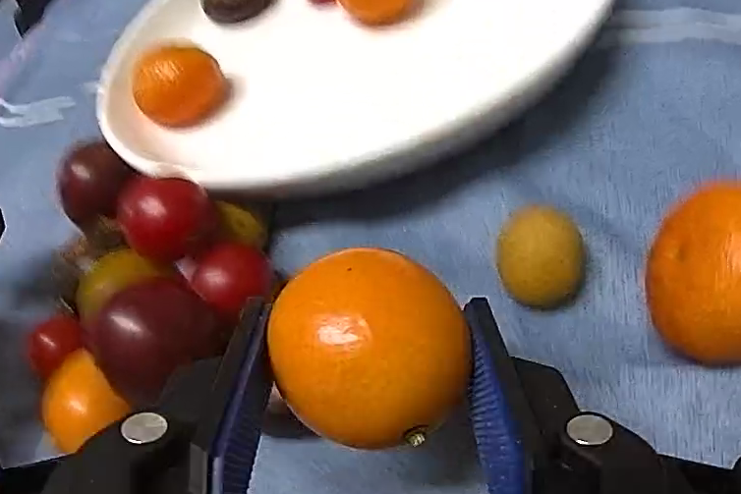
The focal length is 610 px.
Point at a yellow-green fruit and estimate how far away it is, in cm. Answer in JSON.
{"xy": [538, 245], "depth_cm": 15.7}
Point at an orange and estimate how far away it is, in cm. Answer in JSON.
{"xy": [368, 342], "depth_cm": 9.7}
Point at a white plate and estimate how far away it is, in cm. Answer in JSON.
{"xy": [335, 102], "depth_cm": 25.6}
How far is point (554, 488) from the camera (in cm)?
6.8
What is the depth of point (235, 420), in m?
0.08
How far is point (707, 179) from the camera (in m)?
0.17
